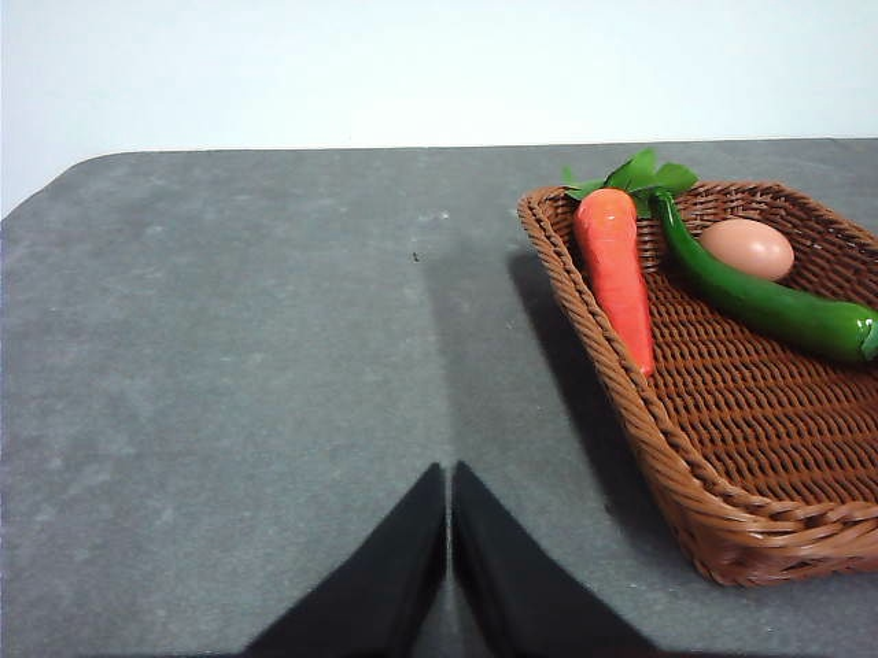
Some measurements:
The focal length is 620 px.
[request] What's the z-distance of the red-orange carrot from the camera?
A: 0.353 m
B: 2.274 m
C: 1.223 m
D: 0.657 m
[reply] A
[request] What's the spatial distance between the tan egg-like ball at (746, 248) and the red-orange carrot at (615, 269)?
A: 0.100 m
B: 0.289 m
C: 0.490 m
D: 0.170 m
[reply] A
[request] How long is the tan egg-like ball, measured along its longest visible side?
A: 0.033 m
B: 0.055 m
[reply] B
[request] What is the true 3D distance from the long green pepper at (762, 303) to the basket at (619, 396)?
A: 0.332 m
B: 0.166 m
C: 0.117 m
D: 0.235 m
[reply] B
